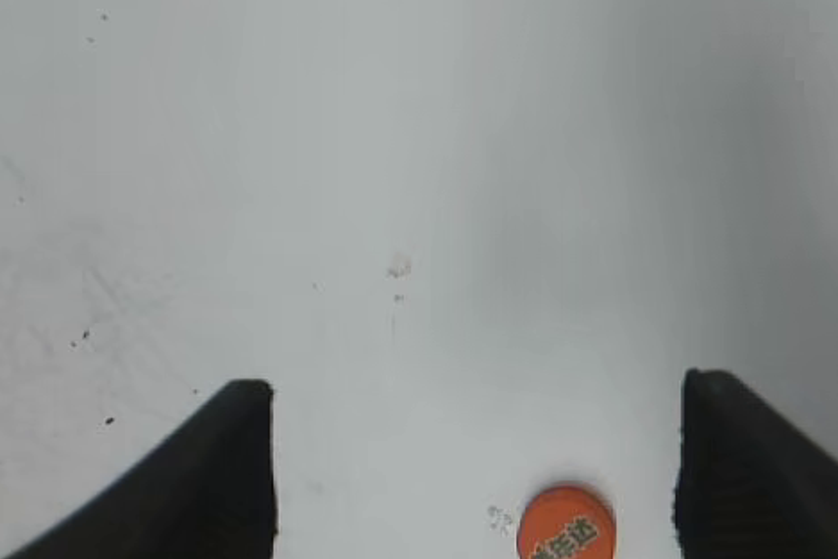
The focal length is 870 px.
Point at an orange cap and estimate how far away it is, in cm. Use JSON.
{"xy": [567, 534], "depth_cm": 25.4}
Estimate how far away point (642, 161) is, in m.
0.268
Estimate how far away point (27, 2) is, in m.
0.303
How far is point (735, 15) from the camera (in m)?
0.265
